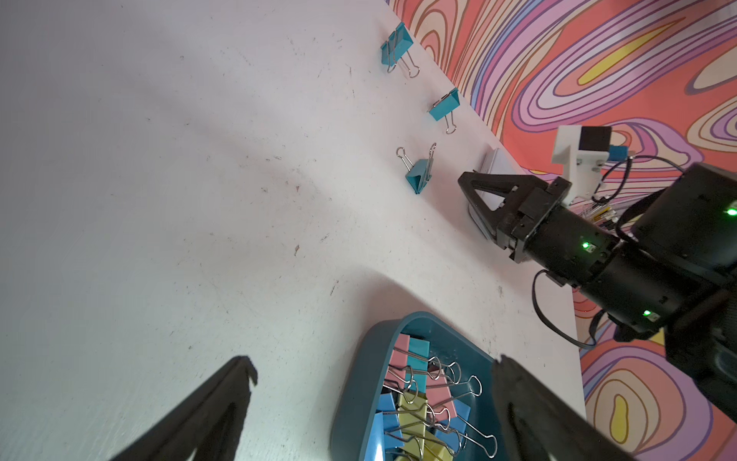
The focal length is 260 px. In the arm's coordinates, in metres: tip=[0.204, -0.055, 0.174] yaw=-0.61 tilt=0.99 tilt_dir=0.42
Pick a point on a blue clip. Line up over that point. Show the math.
Blue clip: at (397, 43)
Spot straight below the gripper: (250, 343)
Gap right in the picture ~ 0.148 m
Gap up in the picture ~ 0.389 m
Picture right, in the arm's axes = (cos(yaw), sin(yaw)) = (cos(-0.61), sin(-0.61)) = (0.820, -0.573)
Picture up, in the arm's axes = (-sin(yaw), cos(yaw)) = (0.573, 0.820)
Move = gap right * picture right + gap up * picture up = 0.148 * (0.820, -0.573) + 0.389 * (0.573, 0.820) = (0.344, 0.234) m
Target = tip + move = (0.204, -0.055) + (0.344, 0.234) = (0.548, 0.179) m
Distance to move = sqrt(0.344**2 + 0.234**2) = 0.416 m
Lined up before the move (within 0.02 m)? 0.416 >= 0.02, so no
